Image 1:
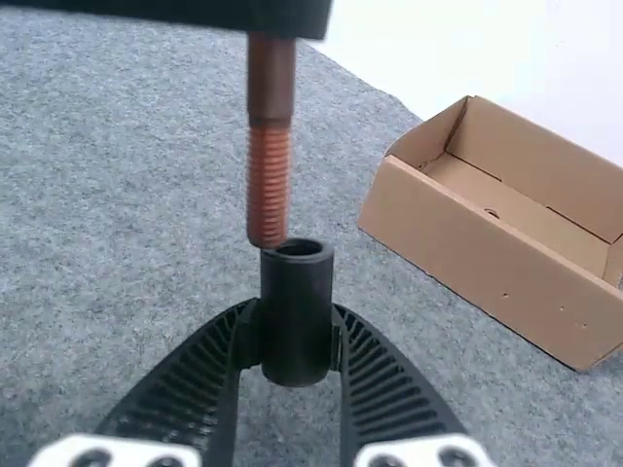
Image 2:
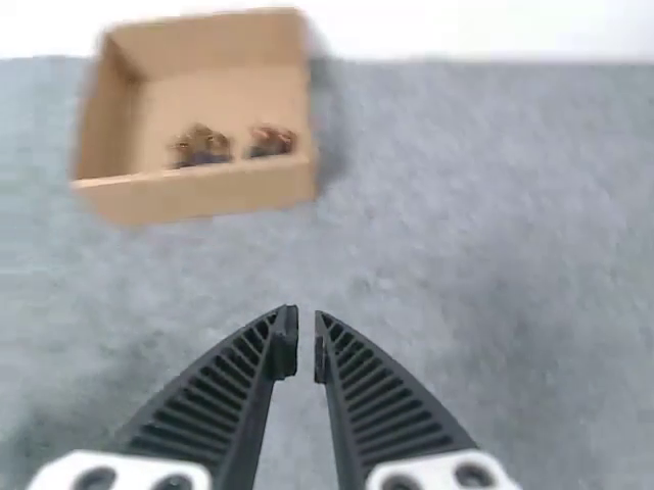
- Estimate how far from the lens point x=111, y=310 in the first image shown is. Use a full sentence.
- Point x=111, y=310 in the first image shown lies at roughly 244 millimeters from the camera.
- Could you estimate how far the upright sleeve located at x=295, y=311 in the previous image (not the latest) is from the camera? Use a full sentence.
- The distance between the lens and the upright sleeve located at x=295, y=311 in the previous image (not the latest) is 118 millimeters.
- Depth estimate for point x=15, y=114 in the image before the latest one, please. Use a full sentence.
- The distance between the lens and point x=15, y=114 in the image before the latest one is 338 millimeters.
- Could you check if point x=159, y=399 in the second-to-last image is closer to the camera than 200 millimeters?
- yes
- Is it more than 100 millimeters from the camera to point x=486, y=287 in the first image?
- yes
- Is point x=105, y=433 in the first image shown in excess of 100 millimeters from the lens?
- no
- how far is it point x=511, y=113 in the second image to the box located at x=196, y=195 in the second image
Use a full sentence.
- Going straight from point x=511, y=113 in the second image to the box located at x=196, y=195 in the second image covers 317 millimeters.
